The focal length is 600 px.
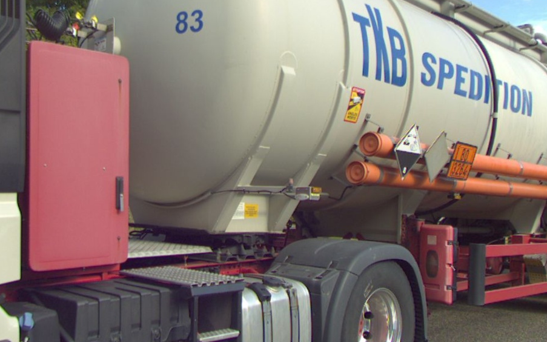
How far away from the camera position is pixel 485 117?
628cm

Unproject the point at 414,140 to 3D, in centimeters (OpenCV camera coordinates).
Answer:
(101, -21, 470)

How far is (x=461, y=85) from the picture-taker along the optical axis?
584 cm

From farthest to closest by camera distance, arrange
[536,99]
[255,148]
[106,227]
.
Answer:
1. [536,99]
2. [255,148]
3. [106,227]

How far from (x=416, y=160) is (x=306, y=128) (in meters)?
0.95

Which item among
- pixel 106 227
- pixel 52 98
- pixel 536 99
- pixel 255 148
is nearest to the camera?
pixel 52 98

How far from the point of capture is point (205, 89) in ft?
12.6

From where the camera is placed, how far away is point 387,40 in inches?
191

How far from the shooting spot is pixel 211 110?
3.87 metres

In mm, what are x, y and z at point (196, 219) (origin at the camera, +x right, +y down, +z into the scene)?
(-569, 344, 4405)

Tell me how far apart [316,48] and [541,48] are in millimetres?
6105

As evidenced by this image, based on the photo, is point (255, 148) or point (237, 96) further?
point (255, 148)

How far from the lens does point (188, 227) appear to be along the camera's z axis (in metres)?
4.35

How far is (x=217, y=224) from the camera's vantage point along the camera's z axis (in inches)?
168

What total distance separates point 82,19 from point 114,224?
1076mm

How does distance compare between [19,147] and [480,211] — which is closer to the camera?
[19,147]

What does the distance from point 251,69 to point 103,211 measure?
136 cm

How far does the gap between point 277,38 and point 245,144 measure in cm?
67

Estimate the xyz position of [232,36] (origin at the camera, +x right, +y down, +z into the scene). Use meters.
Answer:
(-0.26, -0.80, 3.79)

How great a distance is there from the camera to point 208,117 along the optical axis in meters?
3.86

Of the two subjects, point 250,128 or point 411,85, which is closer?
point 250,128

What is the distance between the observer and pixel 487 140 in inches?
253

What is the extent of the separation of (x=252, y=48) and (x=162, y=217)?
159 cm
